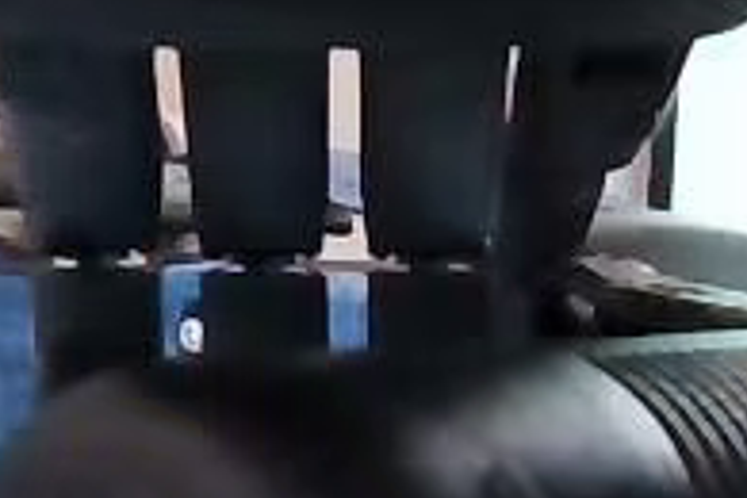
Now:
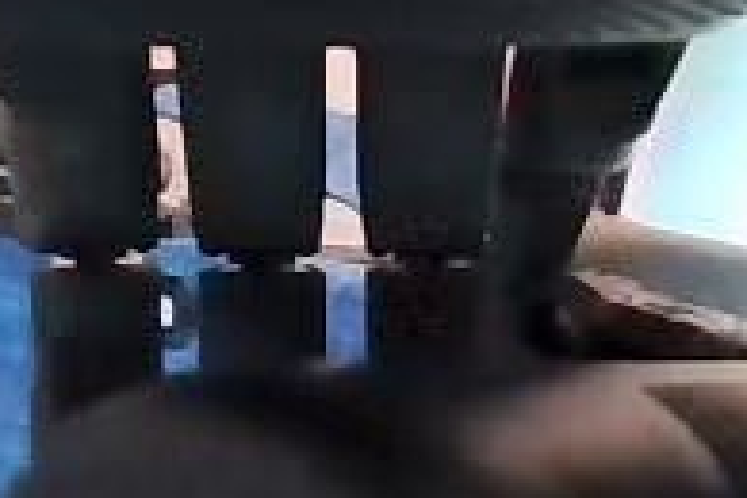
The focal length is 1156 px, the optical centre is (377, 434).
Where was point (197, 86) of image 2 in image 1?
on the gripper
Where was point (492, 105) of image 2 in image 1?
on the gripper
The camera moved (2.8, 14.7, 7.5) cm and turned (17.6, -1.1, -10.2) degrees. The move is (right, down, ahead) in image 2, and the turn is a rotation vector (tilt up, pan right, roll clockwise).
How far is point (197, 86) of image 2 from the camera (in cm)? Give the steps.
In image 1: it moves with the camera, so can't triangulate
Depth ≈ 11.2 cm
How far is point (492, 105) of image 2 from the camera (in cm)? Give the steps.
In image 1: it moves with the camera, so can't triangulate
Depth ≈ 11.6 cm
